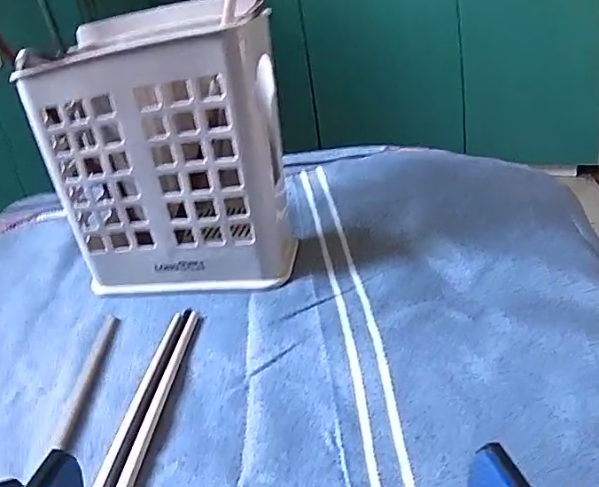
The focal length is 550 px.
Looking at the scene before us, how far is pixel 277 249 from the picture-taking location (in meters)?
0.325

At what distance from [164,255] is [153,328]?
0.046 m

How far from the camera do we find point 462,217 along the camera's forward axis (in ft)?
1.182

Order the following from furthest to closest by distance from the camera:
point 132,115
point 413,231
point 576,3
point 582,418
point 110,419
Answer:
point 576,3, point 413,231, point 132,115, point 110,419, point 582,418

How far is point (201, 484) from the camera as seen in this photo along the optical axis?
21.3 centimetres

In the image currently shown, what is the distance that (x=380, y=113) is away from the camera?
151.5 cm

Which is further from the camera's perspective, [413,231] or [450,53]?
[450,53]

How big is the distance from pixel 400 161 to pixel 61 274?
0.276 metres

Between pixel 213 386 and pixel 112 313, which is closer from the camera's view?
pixel 213 386

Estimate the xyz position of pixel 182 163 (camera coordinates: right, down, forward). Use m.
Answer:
(-0.064, -0.044, 0.292)

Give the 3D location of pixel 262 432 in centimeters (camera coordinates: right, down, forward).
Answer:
(-1.6, 8.4, 23.5)

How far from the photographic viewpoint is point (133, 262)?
1.093 ft

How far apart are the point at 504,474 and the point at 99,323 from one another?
0.281m

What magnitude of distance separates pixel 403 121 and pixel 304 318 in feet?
4.315

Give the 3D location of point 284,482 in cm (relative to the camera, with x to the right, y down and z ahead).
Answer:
(-0.6, 9.8, 21.0)

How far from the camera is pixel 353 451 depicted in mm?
219

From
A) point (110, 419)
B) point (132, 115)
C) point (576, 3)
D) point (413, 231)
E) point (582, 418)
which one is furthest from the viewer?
point (576, 3)

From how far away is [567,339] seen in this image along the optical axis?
254 mm

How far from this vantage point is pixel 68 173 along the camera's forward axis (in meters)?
0.305

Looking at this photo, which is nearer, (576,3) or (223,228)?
(223,228)

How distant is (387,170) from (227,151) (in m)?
0.170

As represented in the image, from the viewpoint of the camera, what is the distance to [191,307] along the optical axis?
0.323 m

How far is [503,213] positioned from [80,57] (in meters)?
0.284
